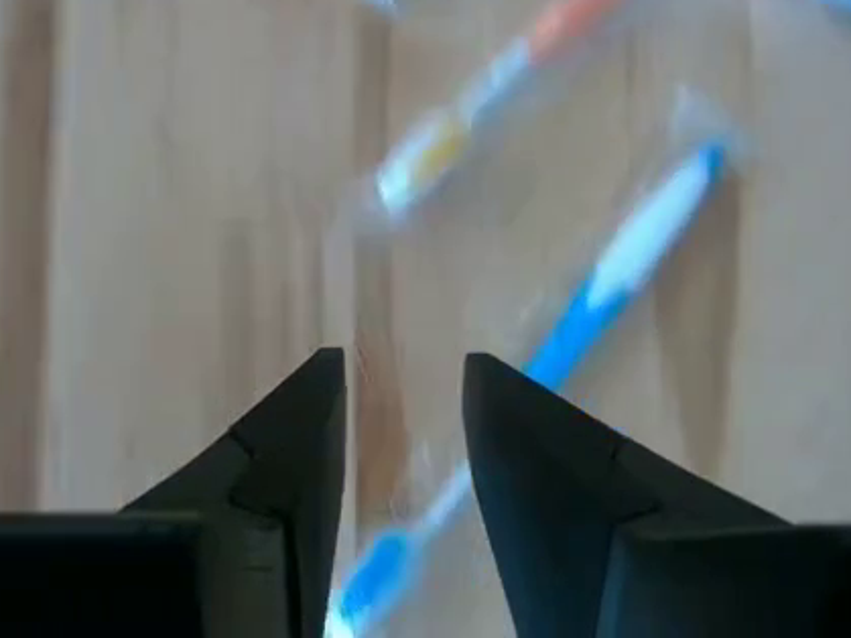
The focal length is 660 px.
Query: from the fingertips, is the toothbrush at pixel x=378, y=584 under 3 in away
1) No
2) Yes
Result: 1
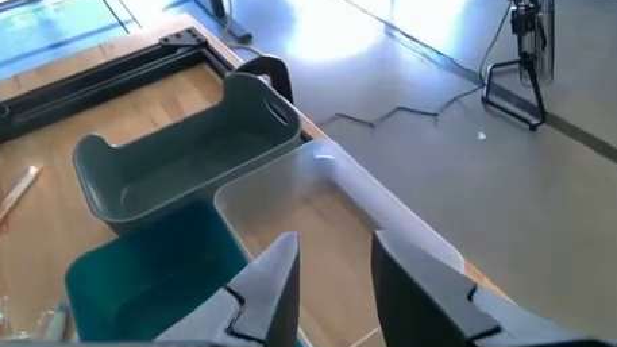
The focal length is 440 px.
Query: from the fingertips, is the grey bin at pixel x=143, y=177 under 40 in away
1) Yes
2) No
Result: 1
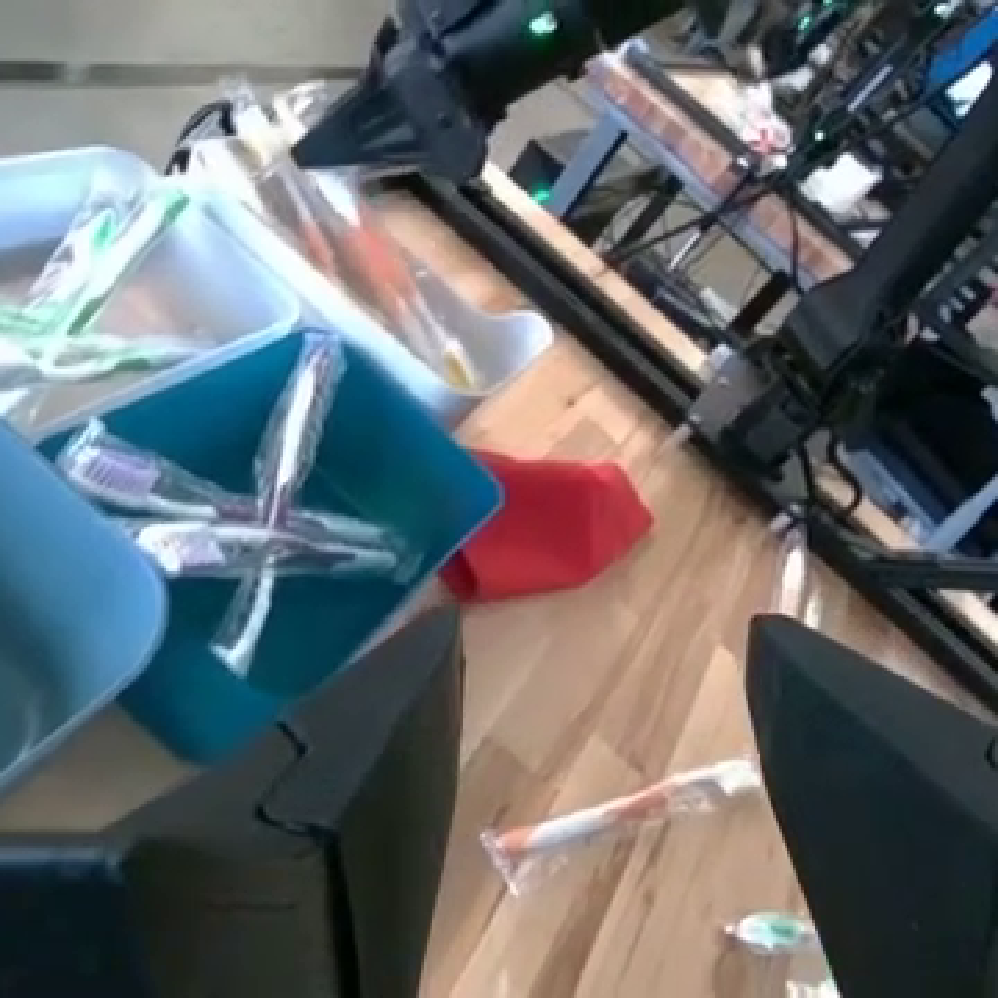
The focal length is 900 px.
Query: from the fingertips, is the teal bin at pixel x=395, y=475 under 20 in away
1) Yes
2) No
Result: 1
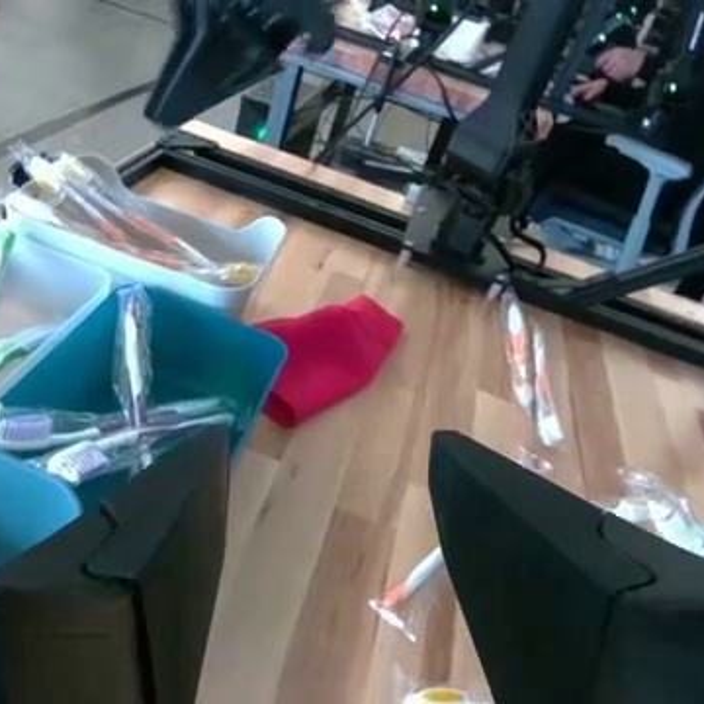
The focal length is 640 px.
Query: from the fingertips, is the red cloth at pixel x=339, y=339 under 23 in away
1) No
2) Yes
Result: 2
